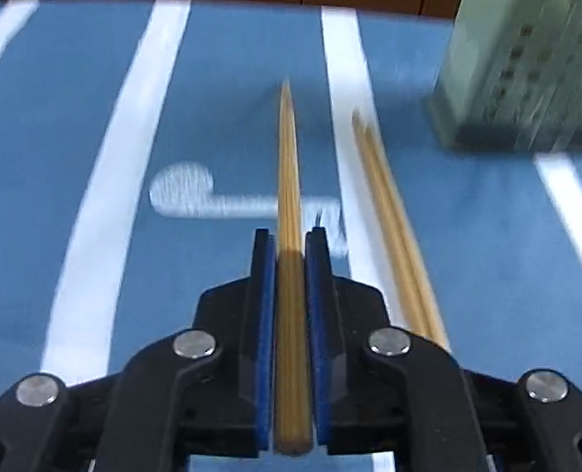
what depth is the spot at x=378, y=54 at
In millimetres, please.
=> 347
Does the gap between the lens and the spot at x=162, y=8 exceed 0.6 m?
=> no
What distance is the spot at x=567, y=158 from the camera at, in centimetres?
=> 30.1
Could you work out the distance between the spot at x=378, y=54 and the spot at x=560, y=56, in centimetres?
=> 14.4
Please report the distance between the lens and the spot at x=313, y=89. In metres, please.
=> 0.314
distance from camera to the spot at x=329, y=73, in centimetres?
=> 32.6
